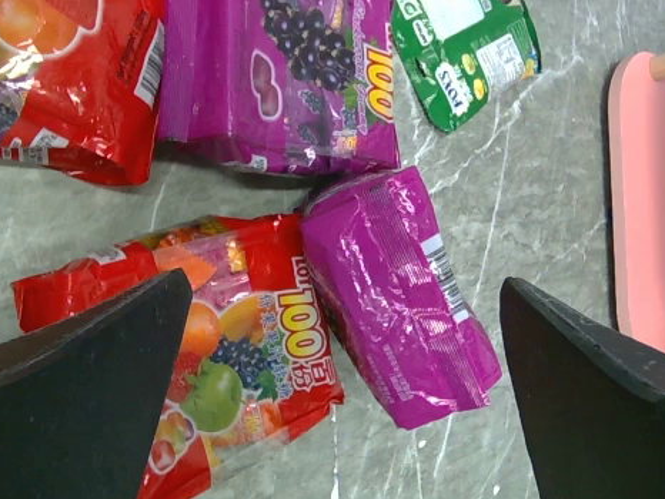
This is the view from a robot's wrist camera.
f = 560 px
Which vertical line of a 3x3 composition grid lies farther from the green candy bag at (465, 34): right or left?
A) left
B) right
A)
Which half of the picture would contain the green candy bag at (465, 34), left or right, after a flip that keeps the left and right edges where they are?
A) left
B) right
B)
